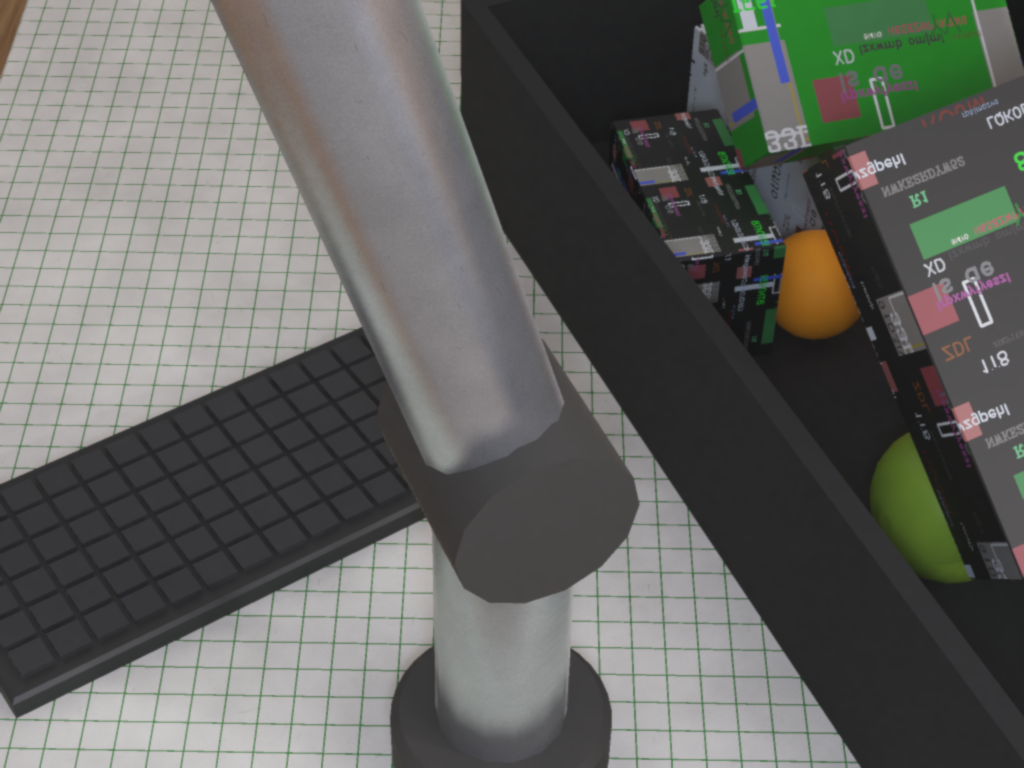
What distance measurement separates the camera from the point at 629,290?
3.189 feet

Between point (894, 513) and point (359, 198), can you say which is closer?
point (359, 198)

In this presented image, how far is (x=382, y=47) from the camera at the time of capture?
21.68 inches

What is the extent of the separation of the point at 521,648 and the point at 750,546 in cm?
18.4

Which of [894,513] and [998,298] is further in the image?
[894,513]

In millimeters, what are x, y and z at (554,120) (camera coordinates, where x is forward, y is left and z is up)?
(1013, -22, 138)

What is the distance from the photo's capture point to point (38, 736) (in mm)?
873

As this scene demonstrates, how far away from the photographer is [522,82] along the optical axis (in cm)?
103.7

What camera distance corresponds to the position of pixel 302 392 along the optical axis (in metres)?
1.011

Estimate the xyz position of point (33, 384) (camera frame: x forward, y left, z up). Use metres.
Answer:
(1.037, 0.257, 0.000)

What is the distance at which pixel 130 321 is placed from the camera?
107.4 cm

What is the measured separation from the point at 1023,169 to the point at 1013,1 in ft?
1.492

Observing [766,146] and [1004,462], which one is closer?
[1004,462]

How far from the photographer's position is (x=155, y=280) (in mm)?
1099

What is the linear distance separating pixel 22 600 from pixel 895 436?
1.478ft

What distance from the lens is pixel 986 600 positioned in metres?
0.934

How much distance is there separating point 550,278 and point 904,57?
0.227 m
